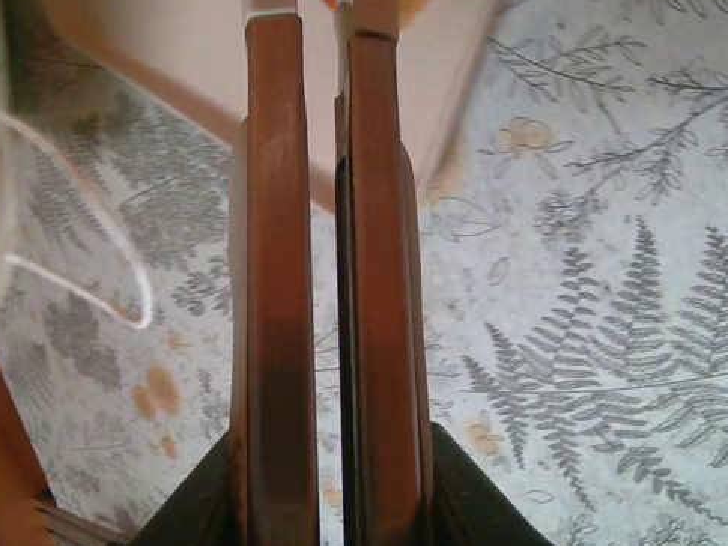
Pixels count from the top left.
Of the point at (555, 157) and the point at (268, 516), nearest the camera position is the point at (268, 516).
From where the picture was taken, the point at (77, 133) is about 366 mm away.
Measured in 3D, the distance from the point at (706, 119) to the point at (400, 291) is 123 mm.
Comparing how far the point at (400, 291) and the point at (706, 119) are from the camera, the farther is the point at (706, 119).
